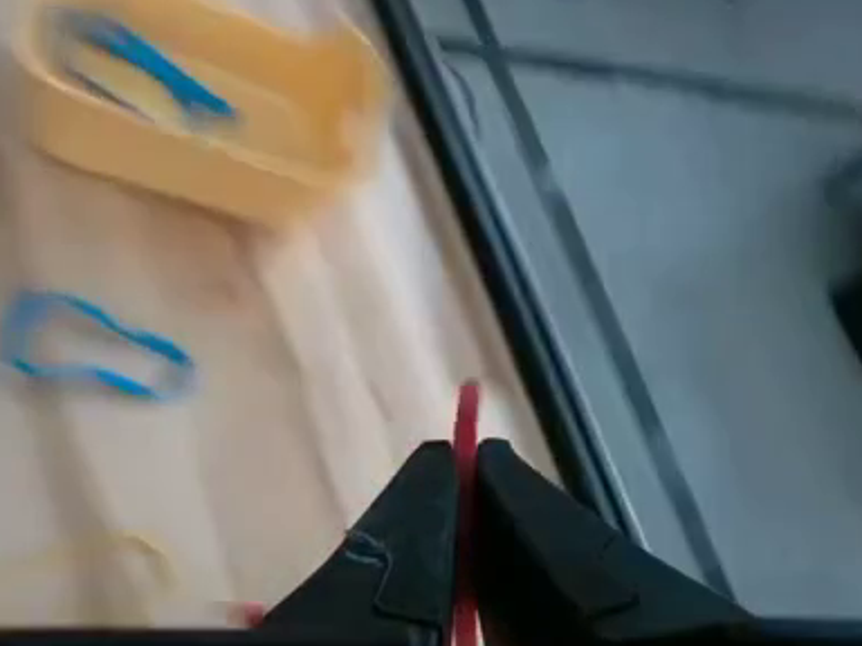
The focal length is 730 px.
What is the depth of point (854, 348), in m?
2.34
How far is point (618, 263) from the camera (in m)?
1.93
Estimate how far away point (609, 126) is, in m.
2.18
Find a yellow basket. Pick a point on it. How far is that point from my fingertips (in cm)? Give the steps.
Where the fingertips would meet: pixel (474, 476), depth ≈ 10.9 cm
Yellow basket: pixel (259, 167), depth ≈ 30.3 cm
Ahead = object depth - fingertip depth = 30.3 - 10.9 = 19.4 cm
Right of the fingertips ≈ -7.0 cm
Down from the fingertips ≈ -9.5 cm
Total distance = √(ahead² + right² + down²) = √(19.4² + (-7.0)² + (-9.5)²) = 22.7 cm
